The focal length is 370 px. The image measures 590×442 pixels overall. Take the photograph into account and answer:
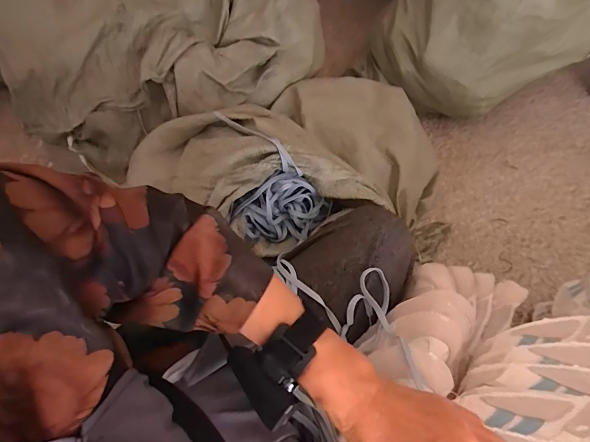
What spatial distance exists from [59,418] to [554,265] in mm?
1076

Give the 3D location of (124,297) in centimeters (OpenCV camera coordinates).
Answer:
(-13.1, 5.8, 27.6)

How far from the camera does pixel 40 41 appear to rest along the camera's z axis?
33.69 inches

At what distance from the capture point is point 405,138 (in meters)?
0.823

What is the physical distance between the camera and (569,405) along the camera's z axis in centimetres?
36.8

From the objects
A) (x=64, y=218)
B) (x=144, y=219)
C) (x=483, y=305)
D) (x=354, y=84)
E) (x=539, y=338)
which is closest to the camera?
(x=64, y=218)

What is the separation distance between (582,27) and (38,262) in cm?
132.4

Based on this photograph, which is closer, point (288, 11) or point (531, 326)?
point (531, 326)

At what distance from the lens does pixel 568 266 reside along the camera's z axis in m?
0.938

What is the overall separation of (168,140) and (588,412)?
0.649m

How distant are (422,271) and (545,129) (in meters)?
0.891

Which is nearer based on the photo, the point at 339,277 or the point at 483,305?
the point at 339,277

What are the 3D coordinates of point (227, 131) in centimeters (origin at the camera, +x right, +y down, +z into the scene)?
(-11.5, -15.1, 61.0)

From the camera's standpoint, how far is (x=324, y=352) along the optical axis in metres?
0.283

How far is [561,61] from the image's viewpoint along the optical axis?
106.0cm

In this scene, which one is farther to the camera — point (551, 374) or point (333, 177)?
point (333, 177)

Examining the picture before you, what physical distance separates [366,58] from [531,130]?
0.549m

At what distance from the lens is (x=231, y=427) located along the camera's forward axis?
1.022ft

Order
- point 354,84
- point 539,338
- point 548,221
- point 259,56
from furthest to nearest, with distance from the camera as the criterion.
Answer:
point 548,221, point 354,84, point 259,56, point 539,338

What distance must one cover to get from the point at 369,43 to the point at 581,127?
70.7 cm

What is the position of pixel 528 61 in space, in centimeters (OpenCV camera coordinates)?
(60.4, -41.5, 96.8)

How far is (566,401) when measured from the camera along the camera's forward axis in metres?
0.372

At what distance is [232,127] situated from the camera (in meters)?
0.600
